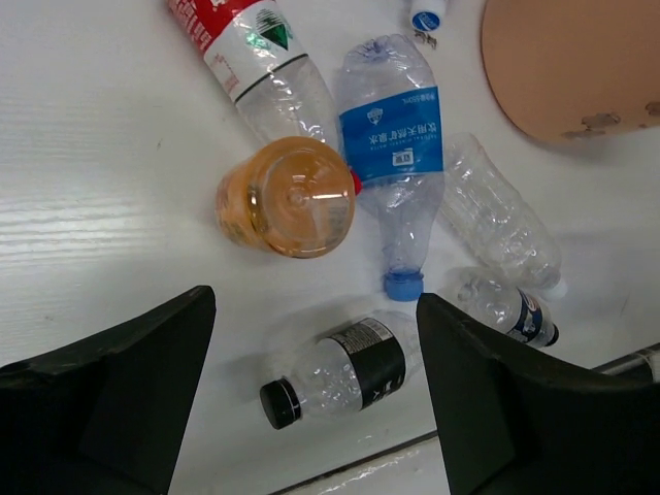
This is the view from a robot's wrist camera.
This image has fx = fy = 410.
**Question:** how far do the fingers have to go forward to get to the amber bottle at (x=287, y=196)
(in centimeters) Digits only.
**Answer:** 6.7

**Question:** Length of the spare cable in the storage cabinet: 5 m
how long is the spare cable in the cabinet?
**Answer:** 5 m

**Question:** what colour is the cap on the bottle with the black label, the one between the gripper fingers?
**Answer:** The cap on that bottle is black.

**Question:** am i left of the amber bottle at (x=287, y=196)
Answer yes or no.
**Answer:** no

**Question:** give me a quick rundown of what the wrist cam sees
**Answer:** Several mostly clear plastic bottles are lying on a pale surface, along with an orange-tinted container near the middle. Two dark gripper fingers come in from the bottom, and a rounded tan object sits in the top right corner.

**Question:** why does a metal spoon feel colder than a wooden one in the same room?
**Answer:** Metal conducts heat away from your hand faster than wood does, so it feels colder at the same temperature.

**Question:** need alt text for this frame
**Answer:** A gripper's view of assorted plastic bottles scattered on a pale surface.

